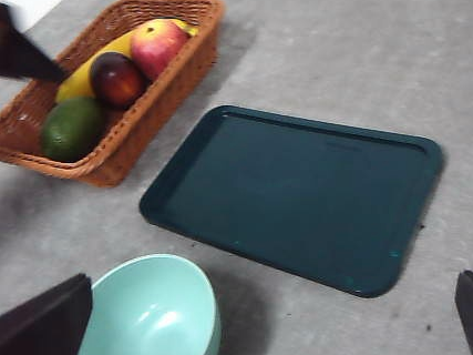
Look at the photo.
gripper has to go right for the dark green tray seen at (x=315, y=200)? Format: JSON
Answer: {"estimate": true}
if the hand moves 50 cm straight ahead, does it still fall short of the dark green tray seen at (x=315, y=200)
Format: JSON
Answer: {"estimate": false}
